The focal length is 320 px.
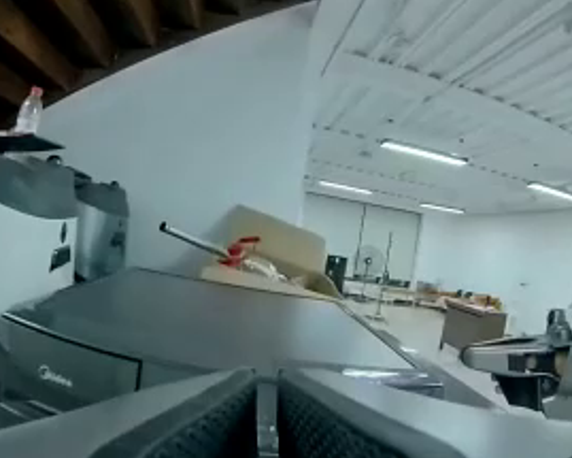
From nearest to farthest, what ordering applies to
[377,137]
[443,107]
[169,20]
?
[169,20] → [443,107] → [377,137]

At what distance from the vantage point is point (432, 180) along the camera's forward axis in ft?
14.259

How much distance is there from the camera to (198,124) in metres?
1.682

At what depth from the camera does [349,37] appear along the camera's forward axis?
225.5 centimetres

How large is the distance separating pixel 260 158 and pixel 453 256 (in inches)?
187.65

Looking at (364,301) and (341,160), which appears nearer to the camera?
(341,160)

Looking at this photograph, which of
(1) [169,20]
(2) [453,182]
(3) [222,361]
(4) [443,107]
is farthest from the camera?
(2) [453,182]

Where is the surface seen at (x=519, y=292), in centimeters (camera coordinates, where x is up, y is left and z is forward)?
(-104.5, -376.8, 460.0)

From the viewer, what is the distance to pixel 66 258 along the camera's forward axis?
2.362 feet

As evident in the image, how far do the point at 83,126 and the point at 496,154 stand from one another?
430.0 centimetres

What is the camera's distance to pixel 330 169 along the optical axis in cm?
439.4

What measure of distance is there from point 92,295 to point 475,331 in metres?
4.454

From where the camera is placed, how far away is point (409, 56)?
7.654ft

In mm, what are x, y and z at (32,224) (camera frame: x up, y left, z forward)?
(4, 525, 554)

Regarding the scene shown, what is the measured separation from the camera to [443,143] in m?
3.690

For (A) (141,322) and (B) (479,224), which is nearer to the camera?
(A) (141,322)

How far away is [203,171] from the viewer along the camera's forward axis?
1.711m

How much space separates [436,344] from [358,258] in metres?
1.722

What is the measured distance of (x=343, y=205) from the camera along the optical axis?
4928 millimetres

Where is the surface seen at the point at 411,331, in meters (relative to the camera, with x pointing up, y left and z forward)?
(-1.582, -1.950, 4.767)

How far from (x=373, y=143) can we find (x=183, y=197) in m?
2.845

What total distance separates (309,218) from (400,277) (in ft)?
6.064

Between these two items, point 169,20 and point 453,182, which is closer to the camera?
point 169,20
